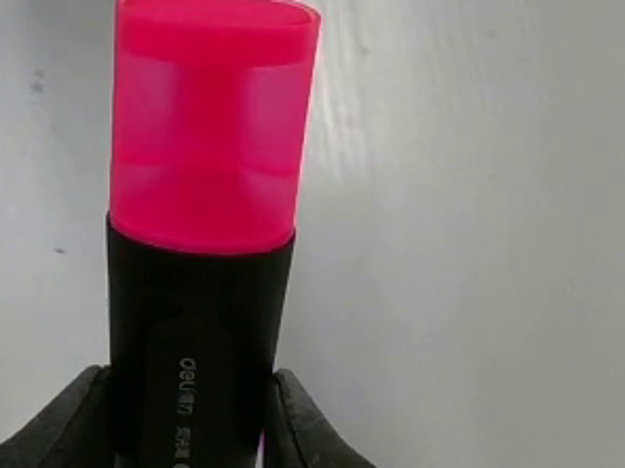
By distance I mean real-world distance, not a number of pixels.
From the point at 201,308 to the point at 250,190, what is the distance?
0.019 m

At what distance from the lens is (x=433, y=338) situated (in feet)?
1.100

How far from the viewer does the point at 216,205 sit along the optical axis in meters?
0.113

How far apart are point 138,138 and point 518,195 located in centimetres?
24.4

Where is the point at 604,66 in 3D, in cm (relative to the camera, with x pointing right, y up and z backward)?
(11.0, 6.3, -33.1)

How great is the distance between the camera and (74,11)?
33.0 centimetres

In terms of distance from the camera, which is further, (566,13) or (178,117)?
(566,13)

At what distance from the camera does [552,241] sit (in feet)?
1.096

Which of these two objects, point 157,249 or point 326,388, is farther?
point 326,388

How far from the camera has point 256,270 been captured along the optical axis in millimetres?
118

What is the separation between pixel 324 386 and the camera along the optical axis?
336 millimetres

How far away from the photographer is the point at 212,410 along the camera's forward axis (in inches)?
4.62

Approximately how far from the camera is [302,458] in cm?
9.9

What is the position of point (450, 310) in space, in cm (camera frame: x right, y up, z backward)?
(5.4, -3.1, -33.5)

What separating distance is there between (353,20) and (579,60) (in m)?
0.087

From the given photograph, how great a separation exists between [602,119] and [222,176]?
25.5cm
